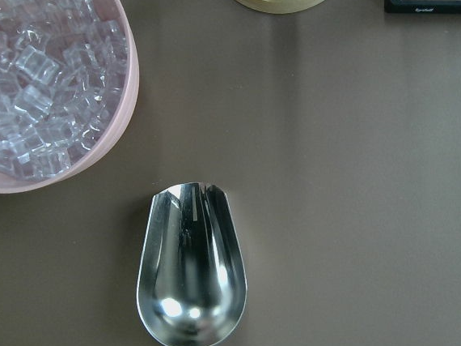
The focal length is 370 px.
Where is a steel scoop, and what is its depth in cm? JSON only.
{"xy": [192, 284], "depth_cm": 33.6}
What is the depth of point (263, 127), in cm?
35.9
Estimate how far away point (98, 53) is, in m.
0.322
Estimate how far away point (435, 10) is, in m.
0.343
